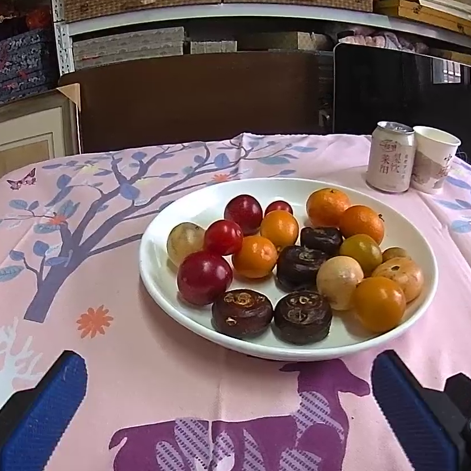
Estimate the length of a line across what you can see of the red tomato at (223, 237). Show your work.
Actual size ≈ 2.9 cm
Opposite edges: (205, 234), (242, 240)
Size in pixels = √((242 - 205)² + (240 - 234)²) = 37 px
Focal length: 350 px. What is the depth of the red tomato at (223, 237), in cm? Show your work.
Depth = focal length × actual size / size in pixels = 350 × 2.9 / 37 = 27.4 cm
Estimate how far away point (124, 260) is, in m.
0.33
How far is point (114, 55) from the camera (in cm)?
102.0
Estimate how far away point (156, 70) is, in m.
1.02
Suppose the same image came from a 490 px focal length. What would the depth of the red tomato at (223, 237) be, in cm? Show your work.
Depth = focal length × actual size / size in pixels = 490 × 2.9 / 37 = 38.4 cm
